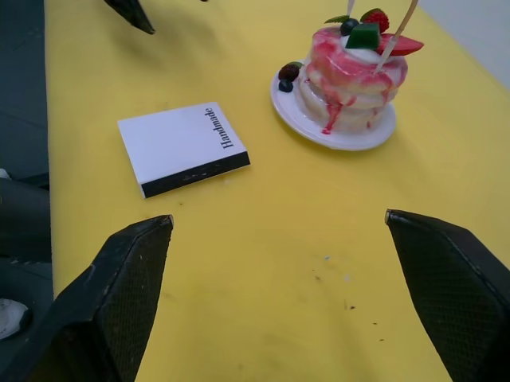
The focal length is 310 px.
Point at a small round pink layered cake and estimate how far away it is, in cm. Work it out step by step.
Pixel: (343, 93)
Opposite edges: (301, 67), (386, 105)
Span in the image = √((386 − 301)² + (105 − 67)²) = 93 px
Physical span ≈ 7.8 cm
Distance from the camera = focal length × physical span / span in the image = 310 × 7.8 / 93 = 26.0 cm
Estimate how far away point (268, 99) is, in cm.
29.7
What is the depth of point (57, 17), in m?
0.317
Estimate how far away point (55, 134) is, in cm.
23.9
